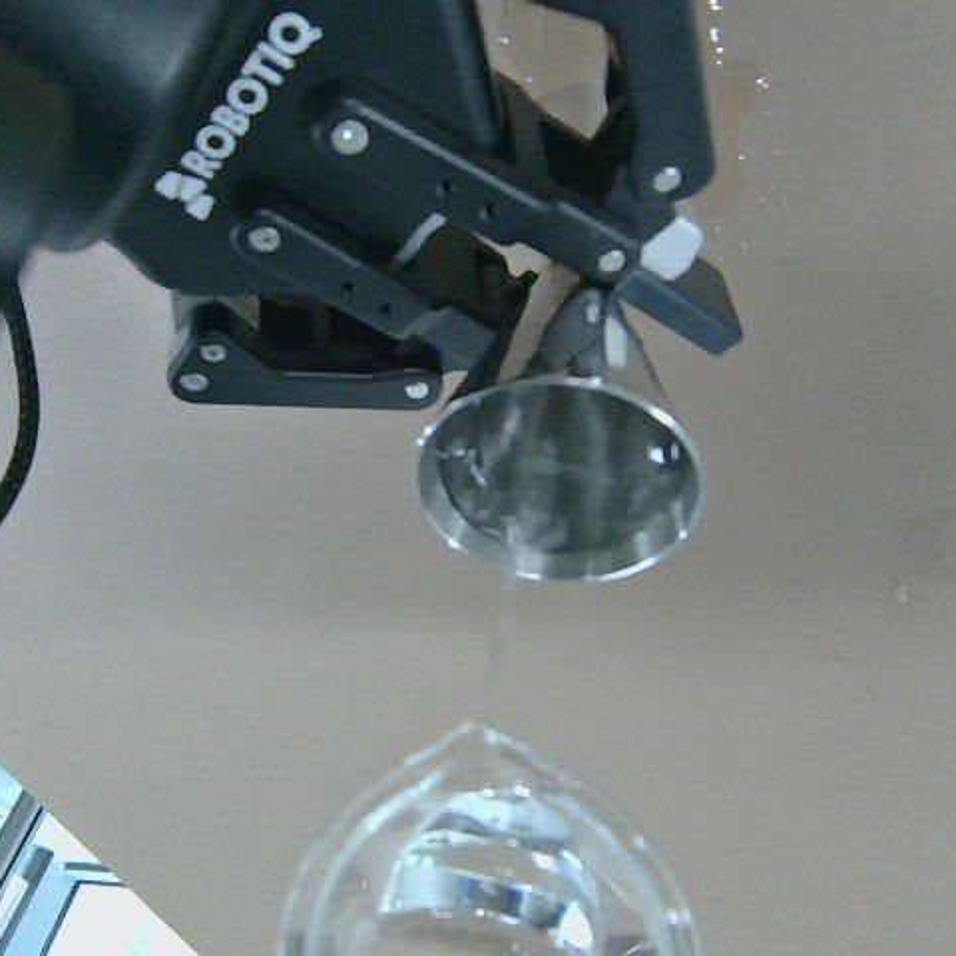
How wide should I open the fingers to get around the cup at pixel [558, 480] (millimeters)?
My estimate is 44 mm.
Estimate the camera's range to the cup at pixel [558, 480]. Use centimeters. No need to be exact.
That's 16 cm.
